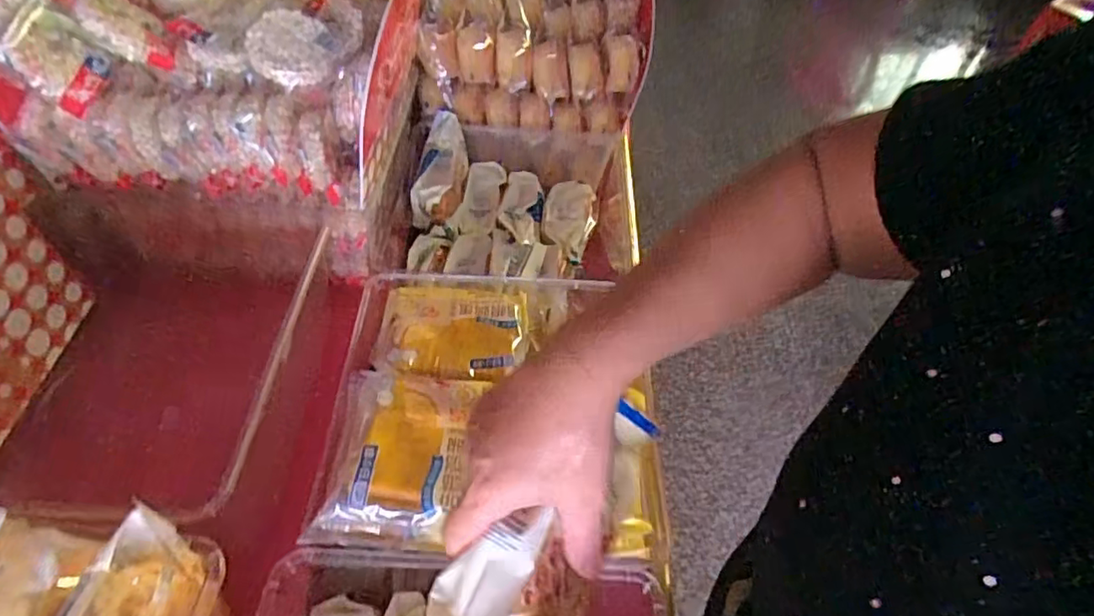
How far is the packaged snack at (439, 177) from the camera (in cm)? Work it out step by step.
Edge pixels: (455, 114), (419, 229)
Real size ~ 16.7 cm
Size in pixels = sqrt((455 - 419)**2 + (229 - 114)**2) = 121 px
Focal length ~ 600 px
Distance from the camera = focal length * real size / size in pixels = 600 * 16.7 / 121 = 82.8 cm
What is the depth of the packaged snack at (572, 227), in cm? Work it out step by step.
Edge pixels: (582, 181), (569, 261)
Real size ~ 12.0 cm
Size in pixels = sqrt((582 - 569)**2 + (261 - 181)**2) = 81 px
Distance from the camera = focal length * real size / size in pixels = 600 * 12.0 / 81 = 88.9 cm
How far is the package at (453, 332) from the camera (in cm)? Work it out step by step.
Edge pixels: (380, 331), (532, 340)
Real size ~ 15.8 cm
Size in pixels = sqrt((532 - 380)**2 + (340 - 331)**2) = 152 px
Distance from the camera = focal length * real size / size in pixels = 600 * 15.8 / 152 = 62.4 cm
